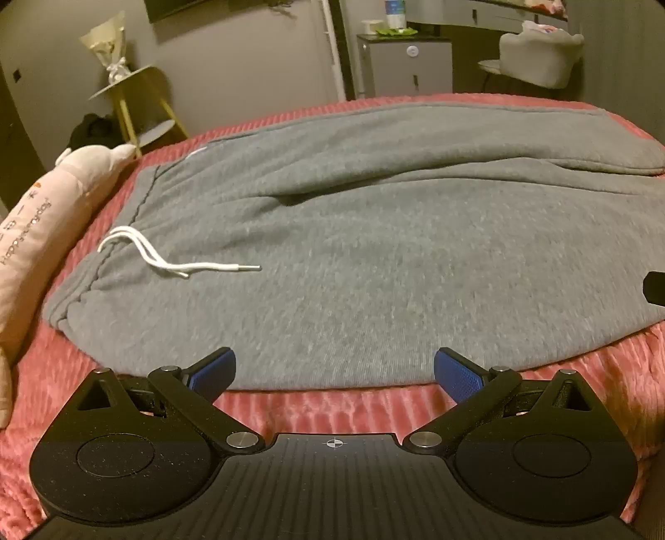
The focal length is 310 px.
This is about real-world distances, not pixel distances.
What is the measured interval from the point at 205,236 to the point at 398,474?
292 mm

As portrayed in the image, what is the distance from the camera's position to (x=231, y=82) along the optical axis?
1.53m

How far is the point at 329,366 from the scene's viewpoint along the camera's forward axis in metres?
0.20

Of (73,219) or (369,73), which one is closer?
(73,219)

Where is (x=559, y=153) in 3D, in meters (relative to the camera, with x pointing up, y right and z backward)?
(0.166, 0.310, -0.319)

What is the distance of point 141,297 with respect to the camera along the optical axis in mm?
275

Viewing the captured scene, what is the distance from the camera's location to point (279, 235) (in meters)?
0.29

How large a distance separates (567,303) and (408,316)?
0.14 metres

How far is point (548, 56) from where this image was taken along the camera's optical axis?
0.88 meters

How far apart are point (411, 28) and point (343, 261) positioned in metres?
1.67

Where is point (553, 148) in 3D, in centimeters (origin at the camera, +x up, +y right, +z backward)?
(17.7, 30.8, -32.9)

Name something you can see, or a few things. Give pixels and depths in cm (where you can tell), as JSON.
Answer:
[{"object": "white drawstring", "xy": [163, 265], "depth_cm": 28.1}, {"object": "pink ribbed bedspread", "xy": [324, 407], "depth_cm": 18.5}, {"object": "pale plush pillow", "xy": [46, 224]}]

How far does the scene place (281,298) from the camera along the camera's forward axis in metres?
0.25

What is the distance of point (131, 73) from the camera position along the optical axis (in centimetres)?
114.8

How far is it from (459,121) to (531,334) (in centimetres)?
35.7

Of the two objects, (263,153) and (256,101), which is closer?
(263,153)

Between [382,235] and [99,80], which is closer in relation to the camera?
[382,235]

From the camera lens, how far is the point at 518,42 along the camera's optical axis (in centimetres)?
89.1
